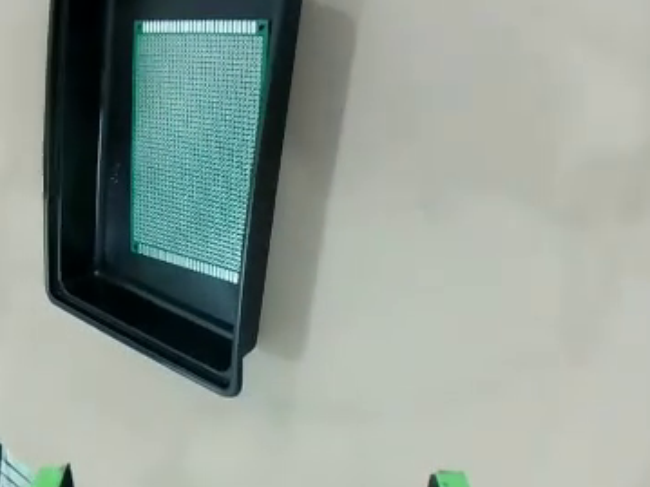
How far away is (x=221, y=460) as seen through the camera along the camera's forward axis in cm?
33.4

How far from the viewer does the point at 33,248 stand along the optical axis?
38.2 cm

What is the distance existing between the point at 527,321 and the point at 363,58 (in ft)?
0.38

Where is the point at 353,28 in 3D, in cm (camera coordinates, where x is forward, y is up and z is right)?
(24.6, 8.4, 1.2)

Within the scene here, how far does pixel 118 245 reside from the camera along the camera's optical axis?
1.109 ft

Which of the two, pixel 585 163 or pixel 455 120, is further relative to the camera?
pixel 455 120

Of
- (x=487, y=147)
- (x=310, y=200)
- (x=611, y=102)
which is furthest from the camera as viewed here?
(x=310, y=200)

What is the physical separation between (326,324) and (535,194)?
0.11 m

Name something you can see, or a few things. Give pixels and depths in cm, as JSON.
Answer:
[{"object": "dotted board", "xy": [198, 145], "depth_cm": 29.4}]

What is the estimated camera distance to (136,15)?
298 mm

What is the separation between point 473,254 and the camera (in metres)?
0.24

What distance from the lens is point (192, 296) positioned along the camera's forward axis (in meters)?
0.32

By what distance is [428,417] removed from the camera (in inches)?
10.42

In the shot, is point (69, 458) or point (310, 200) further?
point (69, 458)

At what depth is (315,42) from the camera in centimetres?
25.6

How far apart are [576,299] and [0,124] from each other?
1.129 feet

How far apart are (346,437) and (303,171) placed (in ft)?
0.40

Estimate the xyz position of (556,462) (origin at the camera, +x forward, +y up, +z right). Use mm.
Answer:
(239, -84, 94)
